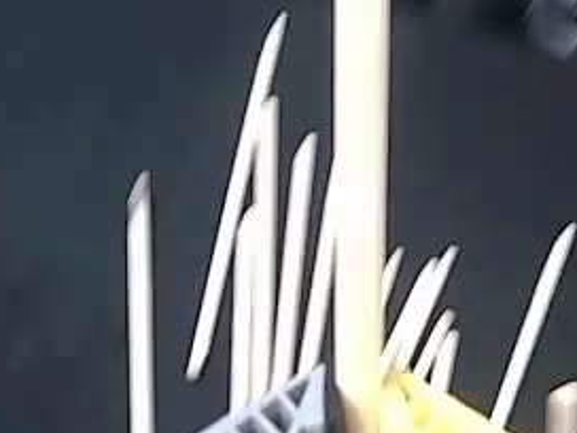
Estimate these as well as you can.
true distance the spot at pixel column 187, row 177 to the spot at pixel column 238, row 298	68 millimetres
Distance (the spot at pixel column 401, row 327, the spot at pixel column 175, row 83)	169 millimetres
viewer distance to the spot at pixel column 401, row 327	423 millimetres
distance camera to the spot at pixel column 238, row 298	430 millimetres
